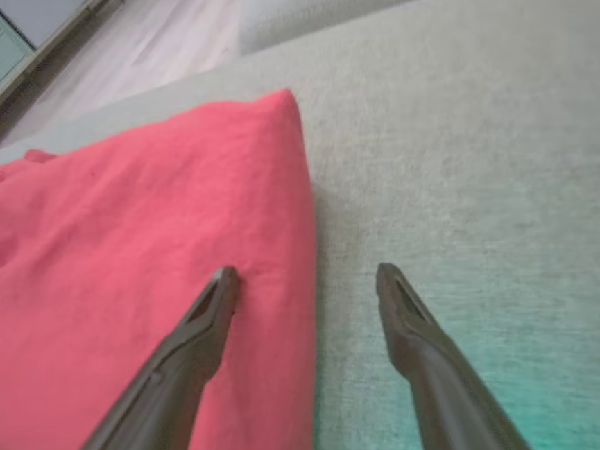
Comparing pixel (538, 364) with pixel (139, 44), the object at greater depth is pixel (139, 44).
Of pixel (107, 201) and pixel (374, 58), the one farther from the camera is pixel (374, 58).
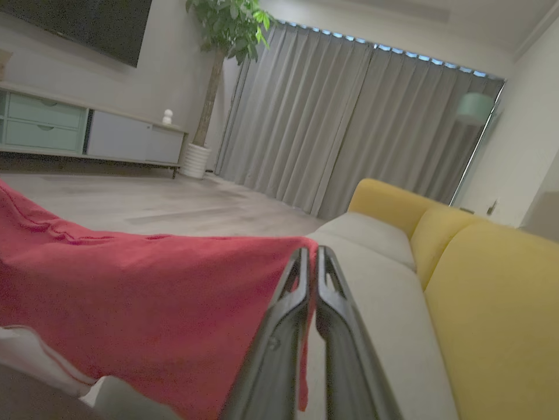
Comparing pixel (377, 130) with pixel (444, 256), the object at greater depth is pixel (377, 130).
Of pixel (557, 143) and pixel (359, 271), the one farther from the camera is pixel (557, 143).
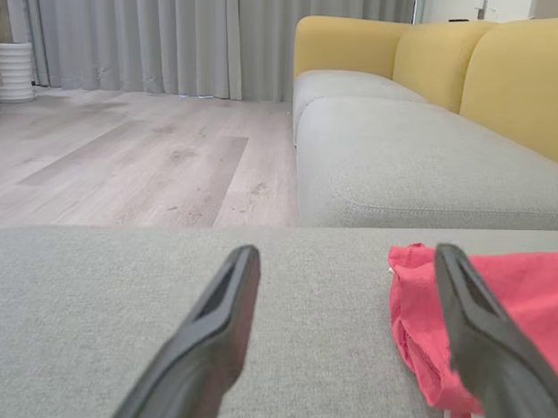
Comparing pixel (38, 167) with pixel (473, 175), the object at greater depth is pixel (38, 167).
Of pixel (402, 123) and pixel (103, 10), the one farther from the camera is pixel (103, 10).
